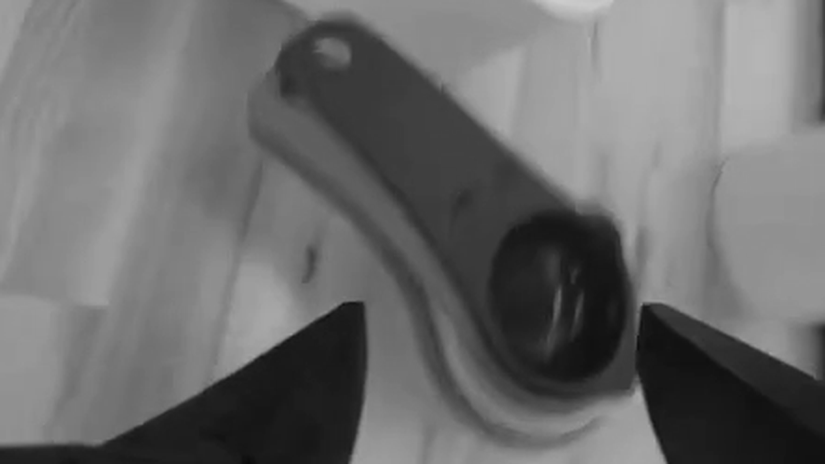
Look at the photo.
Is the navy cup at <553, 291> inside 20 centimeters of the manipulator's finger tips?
Yes
